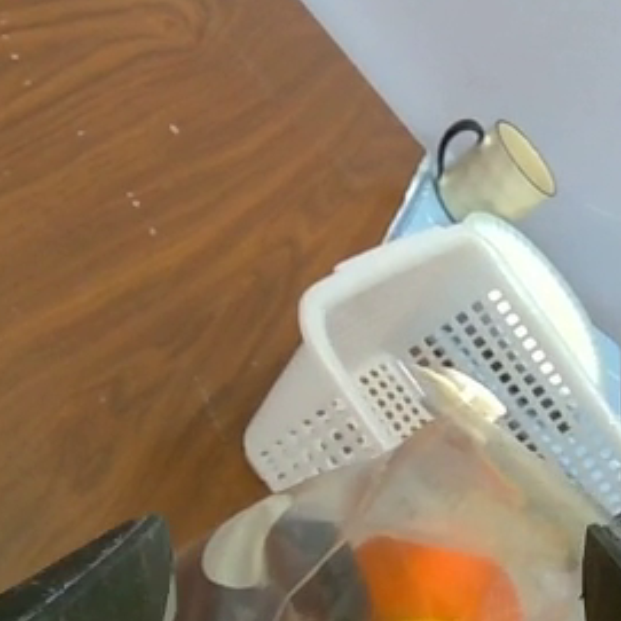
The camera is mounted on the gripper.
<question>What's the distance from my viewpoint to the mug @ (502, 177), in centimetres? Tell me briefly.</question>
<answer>The distance between the lens and the mug @ (502, 177) is 83.6 centimetres.</answer>
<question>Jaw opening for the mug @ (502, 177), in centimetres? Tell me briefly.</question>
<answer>The true width of the mug @ (502, 177) is 11.1 centimetres.</answer>
